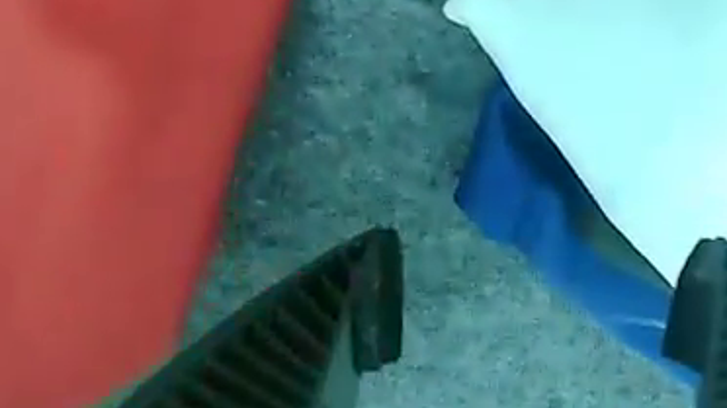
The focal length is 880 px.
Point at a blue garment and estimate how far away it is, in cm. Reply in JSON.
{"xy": [520, 192], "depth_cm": 22.8}
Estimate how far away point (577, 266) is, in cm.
23.4
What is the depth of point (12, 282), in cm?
23.4
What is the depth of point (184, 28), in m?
0.23
